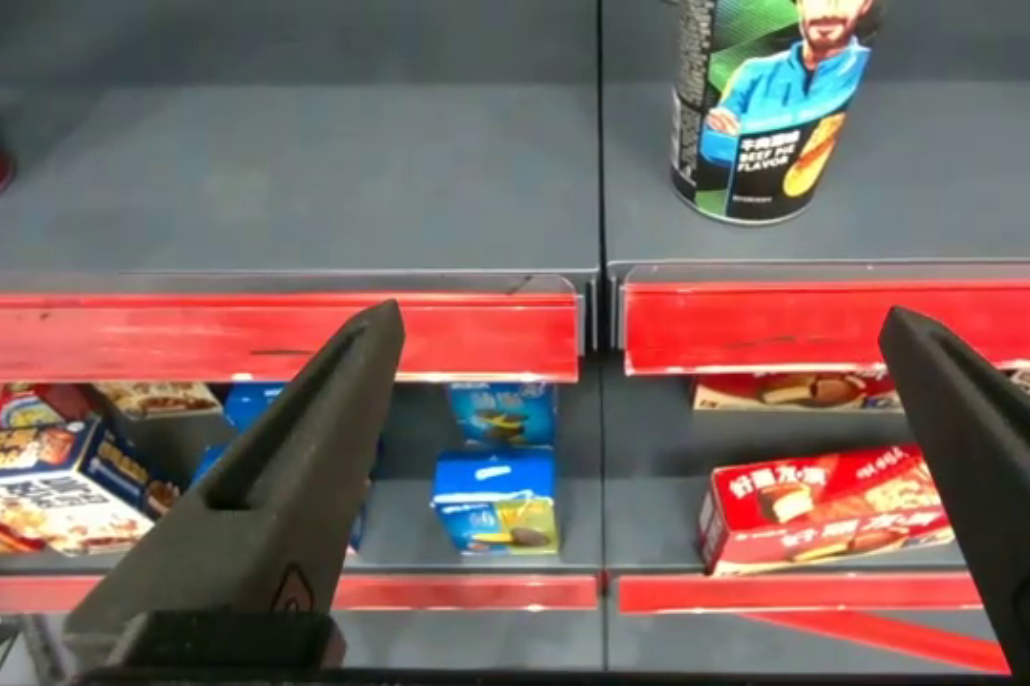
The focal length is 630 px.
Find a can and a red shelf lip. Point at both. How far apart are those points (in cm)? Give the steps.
Can: at (777, 54), depth ≈ 22.1 cm
Red shelf lip: at (208, 336), depth ≈ 25.9 cm
Gap across the image ≈ 24.7 cm
Depth gap = 25.9 - 22.1 = 3.8 cm
Distance = sqrt(gap across the image^2 + depth gap^2) = sqrt(24.7^2 + 3.8^2) = 25.0 cm
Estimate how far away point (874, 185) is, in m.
0.293
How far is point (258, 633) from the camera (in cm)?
6.1
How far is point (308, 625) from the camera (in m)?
0.063
